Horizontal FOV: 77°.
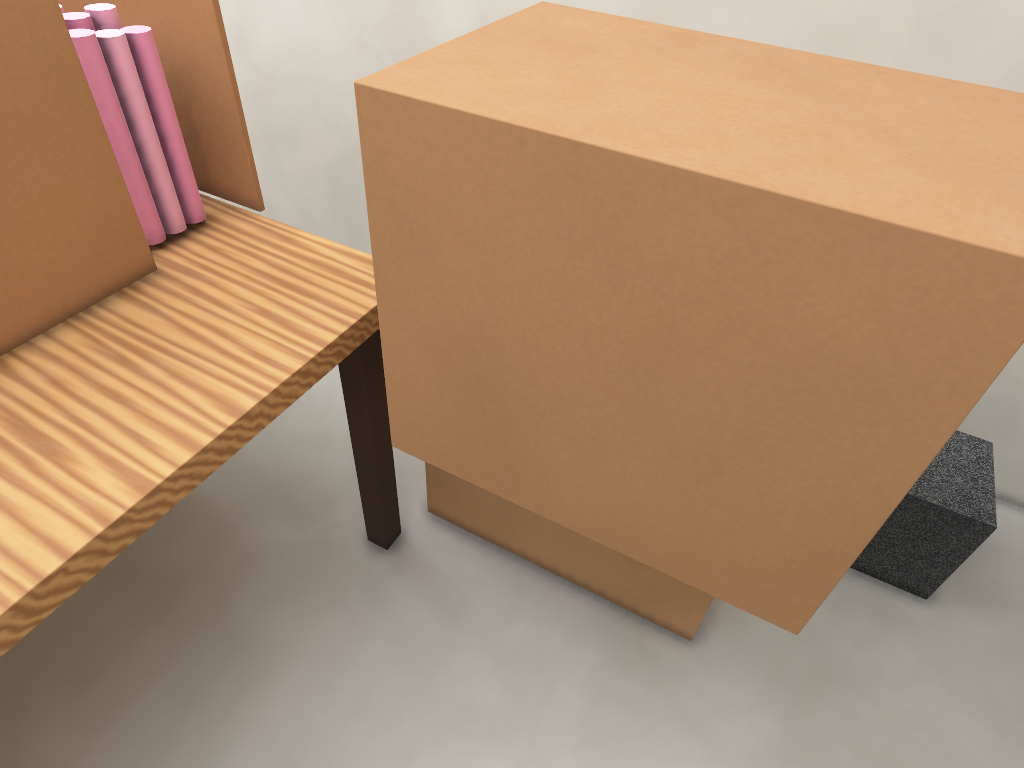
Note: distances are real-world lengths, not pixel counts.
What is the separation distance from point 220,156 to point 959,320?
119.7 centimetres

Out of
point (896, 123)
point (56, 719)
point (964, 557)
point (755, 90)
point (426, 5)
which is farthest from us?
point (426, 5)

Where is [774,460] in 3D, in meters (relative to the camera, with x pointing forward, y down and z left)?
(0.587, 0.070, -0.240)

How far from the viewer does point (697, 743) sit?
1.282 m

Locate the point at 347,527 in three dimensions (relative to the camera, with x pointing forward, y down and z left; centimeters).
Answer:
(160.3, 35.9, 41.1)

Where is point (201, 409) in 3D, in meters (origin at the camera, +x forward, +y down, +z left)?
(0.849, 0.034, 0.411)

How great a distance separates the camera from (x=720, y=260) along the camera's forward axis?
497 millimetres

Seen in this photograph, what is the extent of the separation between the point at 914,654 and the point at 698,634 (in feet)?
1.597

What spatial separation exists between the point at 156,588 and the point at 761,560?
4.442 feet

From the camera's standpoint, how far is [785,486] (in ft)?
1.964

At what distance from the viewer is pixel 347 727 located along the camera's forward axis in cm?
126.6

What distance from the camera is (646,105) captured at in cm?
55.7

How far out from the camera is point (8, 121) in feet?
2.646

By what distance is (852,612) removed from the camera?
1.512 meters

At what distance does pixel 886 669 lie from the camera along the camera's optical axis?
1.415 meters

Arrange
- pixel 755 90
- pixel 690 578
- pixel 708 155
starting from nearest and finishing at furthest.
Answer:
pixel 708 155 → pixel 755 90 → pixel 690 578

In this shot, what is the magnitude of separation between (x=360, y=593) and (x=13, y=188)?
1020 mm

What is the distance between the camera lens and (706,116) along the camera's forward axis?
1.791 feet

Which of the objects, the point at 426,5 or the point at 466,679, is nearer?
the point at 466,679

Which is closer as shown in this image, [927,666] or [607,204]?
[607,204]

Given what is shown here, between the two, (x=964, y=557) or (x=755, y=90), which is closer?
(x=755, y=90)

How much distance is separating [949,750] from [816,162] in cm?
138.4

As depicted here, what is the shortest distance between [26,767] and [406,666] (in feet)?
2.311
